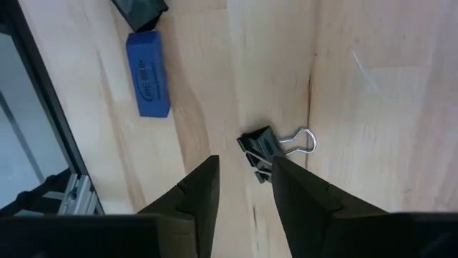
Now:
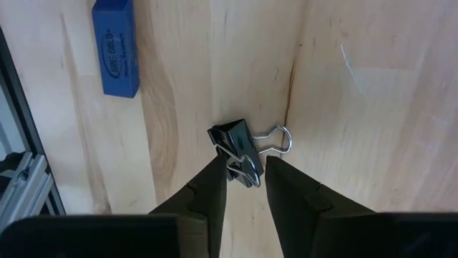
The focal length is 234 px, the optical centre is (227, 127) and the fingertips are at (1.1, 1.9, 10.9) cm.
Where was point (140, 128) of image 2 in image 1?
[174, 143]
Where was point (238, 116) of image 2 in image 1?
[264, 124]
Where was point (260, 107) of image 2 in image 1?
[284, 113]
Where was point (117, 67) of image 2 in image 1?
[150, 91]
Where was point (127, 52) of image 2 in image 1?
[159, 78]
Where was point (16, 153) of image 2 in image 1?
[54, 175]
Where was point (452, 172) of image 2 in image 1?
out of view
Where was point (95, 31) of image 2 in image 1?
[129, 62]
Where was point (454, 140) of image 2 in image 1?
out of view
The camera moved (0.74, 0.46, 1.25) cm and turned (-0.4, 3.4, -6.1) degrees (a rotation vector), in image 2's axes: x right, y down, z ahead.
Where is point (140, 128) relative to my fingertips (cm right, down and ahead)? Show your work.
Same point in image 1: (174, 143)
Lens distortion: small
Corrected for the turn = (174, 143) rotated by (0.4, -3.4, 6.1) degrees = (158, 135)
Disparity in x = 158 - 140 = 18 px
Pixels from centre = 158 - 227 = -69 px
Depth = (focal length × move right - pixels from centre × move ahead) / disparity = (234 × 0.74 - (-69) × 1.25) / 18 = (173.16 - (-86.25)) / 18 = 259.41 / 18 = 14.4 cm
Right of the camera = (x - centre x) × depth / focal length = (140 - 227) × 14.4 / 234 = -5.4 cm
Down from the camera = (y - centre y) × depth / focal length = (128 - 127) × 14.4 / 234 = 0.1 cm
From the fingertips = (right, down, depth) - fingertips = (-5.4, 0.1, 14.4) - (1.1, 1.9, 10.9) = (-6.5, -1.8, 3.5) cm
If I closed now, would that point be between the fingertips? no
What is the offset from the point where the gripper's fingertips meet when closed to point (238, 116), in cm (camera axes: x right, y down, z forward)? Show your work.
Same point in image 1: (264, 124)
Lens distortion: small
Corrected for the turn = (264, 124) rotated by (0.4, -3.4, 6.1) degrees = (250, 126)
Disparity in x = 250 - 238 = 12 px
Pixels from centre = 250 - 227 = 23 px
Depth = (focal length × move right - pixels from centre × move ahead) / disparity = (234 × 0.74 - 23 × 1.25) / 12 = (173.16 - 28.75) / 12 = 144.41 / 12 = 12.0 cm
Right of the camera = (x - centre x) × depth / focal length = (238 - 227) × 12.0 / 234 = 0.6 cm
Down from the camera = (y - centre y) × depth / focal length = (116 - 127) × 12.0 / 234 = -0.6 cm
From the fingertips = (right, down, depth) - fingertips = (0.6, -0.6, 12.0) - (1.1, 1.9, 10.9) = (-0.5, -2.5, 1.1) cm
If I closed now, would that point be between the fingertips? no
